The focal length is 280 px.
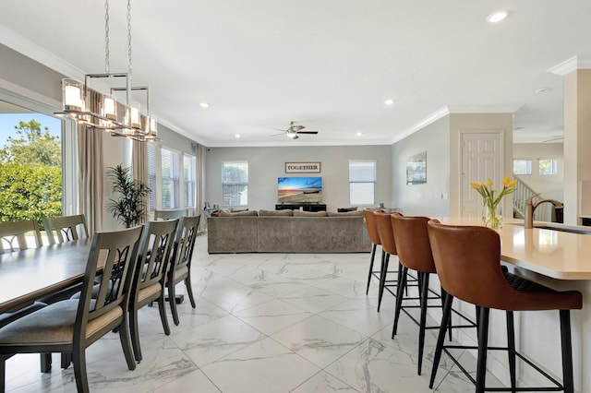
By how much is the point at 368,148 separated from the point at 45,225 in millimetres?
8117

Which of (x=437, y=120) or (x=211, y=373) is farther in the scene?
(x=437, y=120)

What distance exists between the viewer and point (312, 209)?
28.5ft

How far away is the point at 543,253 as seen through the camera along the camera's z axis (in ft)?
4.47

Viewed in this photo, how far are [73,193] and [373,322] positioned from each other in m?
4.15

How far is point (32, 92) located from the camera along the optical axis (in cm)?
307

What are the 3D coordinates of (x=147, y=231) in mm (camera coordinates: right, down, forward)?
(-1028, 240, 1915)

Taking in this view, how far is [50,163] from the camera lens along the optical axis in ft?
11.7

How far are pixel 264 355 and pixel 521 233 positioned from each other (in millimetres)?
2090

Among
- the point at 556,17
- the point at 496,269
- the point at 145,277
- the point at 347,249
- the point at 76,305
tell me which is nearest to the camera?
the point at 496,269

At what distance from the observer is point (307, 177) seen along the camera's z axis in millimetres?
8906

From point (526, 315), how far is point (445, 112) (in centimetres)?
481

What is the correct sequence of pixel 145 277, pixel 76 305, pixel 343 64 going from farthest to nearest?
pixel 343 64
pixel 145 277
pixel 76 305

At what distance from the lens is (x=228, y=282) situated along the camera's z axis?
3.68 m

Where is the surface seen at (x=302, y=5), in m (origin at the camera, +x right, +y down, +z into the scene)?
(0.06, -1.63, 2.37)

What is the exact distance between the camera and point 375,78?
13.0 feet

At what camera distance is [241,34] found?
9.20 feet

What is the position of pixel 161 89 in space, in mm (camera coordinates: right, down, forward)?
(-2088, -1672, 4293)

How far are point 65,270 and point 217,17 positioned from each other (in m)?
2.35

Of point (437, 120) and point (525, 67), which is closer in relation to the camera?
point (525, 67)

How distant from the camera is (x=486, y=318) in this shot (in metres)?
1.26

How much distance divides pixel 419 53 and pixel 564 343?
307 centimetres

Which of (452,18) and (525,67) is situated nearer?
(452,18)
